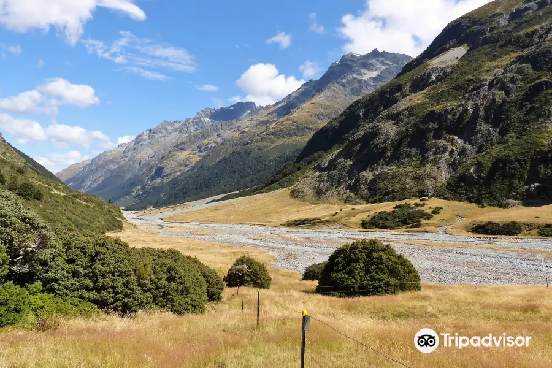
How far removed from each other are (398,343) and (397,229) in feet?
230

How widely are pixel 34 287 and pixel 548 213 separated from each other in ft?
266

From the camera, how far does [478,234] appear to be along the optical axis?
6166cm

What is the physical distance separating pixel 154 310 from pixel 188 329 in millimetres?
3471

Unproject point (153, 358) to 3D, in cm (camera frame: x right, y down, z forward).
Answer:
(-292, 416, 732)

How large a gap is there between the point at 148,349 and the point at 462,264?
37.4 metres

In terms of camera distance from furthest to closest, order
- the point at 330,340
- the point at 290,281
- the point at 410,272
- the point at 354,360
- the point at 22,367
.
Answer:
the point at 290,281 → the point at 410,272 → the point at 330,340 → the point at 354,360 → the point at 22,367

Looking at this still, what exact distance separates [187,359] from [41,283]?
732 centimetres

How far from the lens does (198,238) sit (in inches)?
2749

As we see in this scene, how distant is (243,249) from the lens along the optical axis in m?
49.0

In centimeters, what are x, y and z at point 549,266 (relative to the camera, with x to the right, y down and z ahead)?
(2917, 881, 3275)

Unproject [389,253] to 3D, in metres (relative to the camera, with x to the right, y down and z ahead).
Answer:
(7.69, 4.71, 20.75)

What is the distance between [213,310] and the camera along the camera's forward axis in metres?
15.9

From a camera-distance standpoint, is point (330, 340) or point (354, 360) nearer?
point (354, 360)

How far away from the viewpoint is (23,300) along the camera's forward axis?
955 cm

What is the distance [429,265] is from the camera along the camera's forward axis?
115ft

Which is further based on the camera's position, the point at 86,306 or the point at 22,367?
the point at 86,306

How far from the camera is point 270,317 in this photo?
12.6m

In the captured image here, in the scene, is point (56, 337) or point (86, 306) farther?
point (86, 306)

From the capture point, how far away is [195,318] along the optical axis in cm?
1232

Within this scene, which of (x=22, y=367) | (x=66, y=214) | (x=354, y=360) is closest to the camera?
(x=22, y=367)

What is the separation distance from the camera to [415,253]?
43625 millimetres

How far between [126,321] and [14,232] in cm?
509
